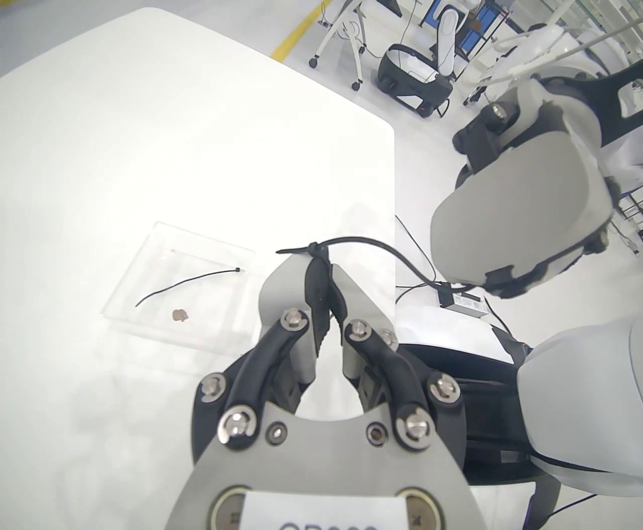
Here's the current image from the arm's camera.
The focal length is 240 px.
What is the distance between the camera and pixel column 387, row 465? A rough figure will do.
0.06 m
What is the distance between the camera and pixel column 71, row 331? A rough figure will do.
0.18 m
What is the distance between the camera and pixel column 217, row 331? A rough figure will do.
0.23 m
